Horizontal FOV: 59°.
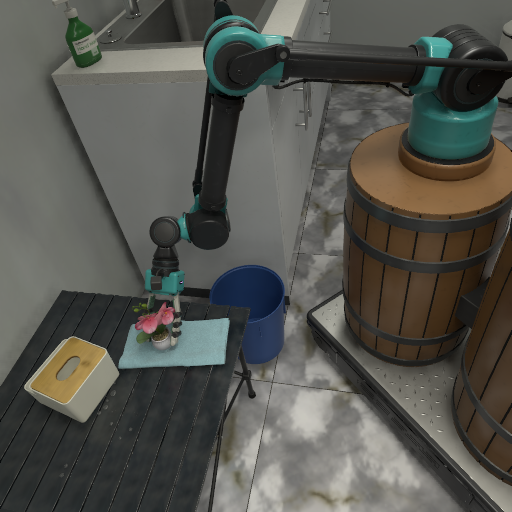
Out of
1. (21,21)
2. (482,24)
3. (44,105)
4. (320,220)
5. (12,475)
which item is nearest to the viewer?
(12,475)

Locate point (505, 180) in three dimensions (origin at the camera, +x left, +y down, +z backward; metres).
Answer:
(-0.519, -0.157, -0.942)

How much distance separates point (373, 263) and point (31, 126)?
0.943 meters

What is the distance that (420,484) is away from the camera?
123.3 centimetres

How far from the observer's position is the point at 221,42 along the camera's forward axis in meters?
0.750

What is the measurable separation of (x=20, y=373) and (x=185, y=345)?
42.1 cm

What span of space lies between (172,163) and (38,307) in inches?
21.82

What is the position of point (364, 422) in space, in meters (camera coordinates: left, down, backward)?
(-0.328, 0.504, -1.370)

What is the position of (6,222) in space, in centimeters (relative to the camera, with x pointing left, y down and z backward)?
(62.0, -8.3, -112.4)

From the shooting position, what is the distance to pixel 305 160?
1.868 m

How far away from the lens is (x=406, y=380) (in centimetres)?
127.8

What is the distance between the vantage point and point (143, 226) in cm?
156.6

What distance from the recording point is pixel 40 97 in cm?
121.1

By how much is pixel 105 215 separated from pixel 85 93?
446 mm

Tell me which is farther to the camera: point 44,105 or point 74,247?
point 74,247

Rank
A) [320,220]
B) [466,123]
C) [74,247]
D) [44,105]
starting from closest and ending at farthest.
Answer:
[466,123] → [44,105] → [74,247] → [320,220]

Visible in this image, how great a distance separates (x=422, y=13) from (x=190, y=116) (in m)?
1.996

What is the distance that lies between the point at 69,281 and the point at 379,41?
2.293 meters

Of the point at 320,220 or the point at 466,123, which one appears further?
the point at 320,220

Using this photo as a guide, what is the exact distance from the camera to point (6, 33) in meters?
1.087

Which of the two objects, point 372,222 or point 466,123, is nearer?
point 466,123

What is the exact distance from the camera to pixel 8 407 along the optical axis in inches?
42.17

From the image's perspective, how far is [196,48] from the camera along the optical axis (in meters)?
1.207
